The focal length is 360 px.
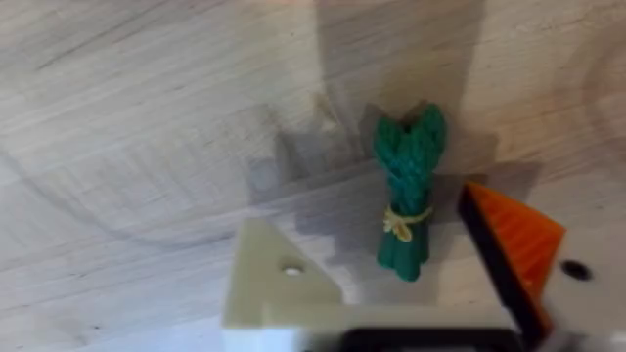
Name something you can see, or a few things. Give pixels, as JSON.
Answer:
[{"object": "bare white angular holder", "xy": [269, 284]}]

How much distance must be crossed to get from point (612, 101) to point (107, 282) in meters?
0.306

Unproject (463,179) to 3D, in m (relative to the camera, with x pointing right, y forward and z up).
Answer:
(0.085, 0.197, 0.000)

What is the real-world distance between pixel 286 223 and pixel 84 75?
12.4 centimetres

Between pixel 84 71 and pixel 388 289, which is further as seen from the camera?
pixel 388 289

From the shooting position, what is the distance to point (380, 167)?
7.55 inches

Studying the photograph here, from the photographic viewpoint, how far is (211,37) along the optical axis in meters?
0.154

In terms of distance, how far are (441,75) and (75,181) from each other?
0.195 meters

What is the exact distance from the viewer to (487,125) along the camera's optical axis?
0.591 ft

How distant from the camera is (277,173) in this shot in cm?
19.2

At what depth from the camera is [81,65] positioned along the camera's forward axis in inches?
6.24

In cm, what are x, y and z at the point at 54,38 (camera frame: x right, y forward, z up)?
(-10.9, 15.2, 6.0)

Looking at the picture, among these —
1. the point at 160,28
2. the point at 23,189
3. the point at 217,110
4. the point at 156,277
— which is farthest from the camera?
the point at 156,277

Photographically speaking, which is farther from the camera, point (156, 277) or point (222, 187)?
point (156, 277)

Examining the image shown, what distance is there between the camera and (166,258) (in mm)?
223

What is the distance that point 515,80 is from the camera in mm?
168

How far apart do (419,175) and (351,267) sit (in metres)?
0.081

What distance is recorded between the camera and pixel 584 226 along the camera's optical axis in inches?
8.60
